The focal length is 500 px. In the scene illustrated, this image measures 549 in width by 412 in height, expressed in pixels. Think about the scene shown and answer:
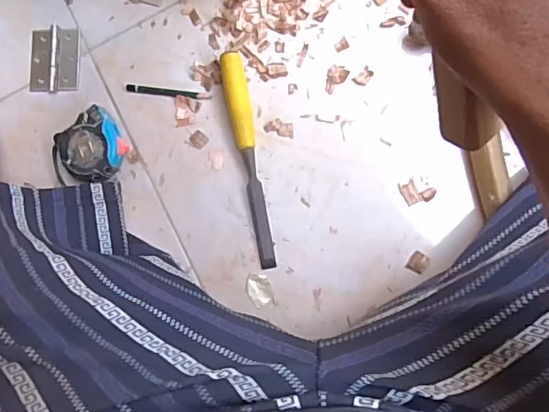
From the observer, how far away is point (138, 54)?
57.0 cm

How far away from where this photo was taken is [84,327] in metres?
0.41

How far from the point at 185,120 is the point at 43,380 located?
0.30 m

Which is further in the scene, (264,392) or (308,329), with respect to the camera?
(308,329)

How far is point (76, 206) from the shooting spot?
0.53 m

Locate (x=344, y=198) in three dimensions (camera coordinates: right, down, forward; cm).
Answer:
(7.5, -0.8, 54.3)

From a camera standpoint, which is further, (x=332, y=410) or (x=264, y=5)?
(x=264, y=5)

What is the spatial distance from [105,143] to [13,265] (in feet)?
0.54

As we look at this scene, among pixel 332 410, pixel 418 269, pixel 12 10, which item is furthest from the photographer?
pixel 12 10

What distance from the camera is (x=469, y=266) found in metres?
0.45

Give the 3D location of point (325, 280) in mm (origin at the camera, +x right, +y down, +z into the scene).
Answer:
(53, 77, 535)

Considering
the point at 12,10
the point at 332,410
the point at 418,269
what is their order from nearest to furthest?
the point at 332,410
the point at 418,269
the point at 12,10

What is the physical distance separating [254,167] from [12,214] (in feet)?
0.82

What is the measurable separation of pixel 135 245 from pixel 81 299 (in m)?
0.13

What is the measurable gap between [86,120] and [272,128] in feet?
0.67

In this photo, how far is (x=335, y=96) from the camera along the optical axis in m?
0.55

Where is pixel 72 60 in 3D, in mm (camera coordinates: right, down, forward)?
(-238, -171, 576)

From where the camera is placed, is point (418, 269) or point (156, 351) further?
point (418, 269)

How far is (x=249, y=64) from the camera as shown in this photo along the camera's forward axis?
0.56 metres

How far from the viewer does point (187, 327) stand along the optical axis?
42.9cm

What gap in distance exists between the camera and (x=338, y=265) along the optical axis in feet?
1.76

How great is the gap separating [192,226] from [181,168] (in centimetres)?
6.7

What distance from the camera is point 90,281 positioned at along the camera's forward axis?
44.2 cm
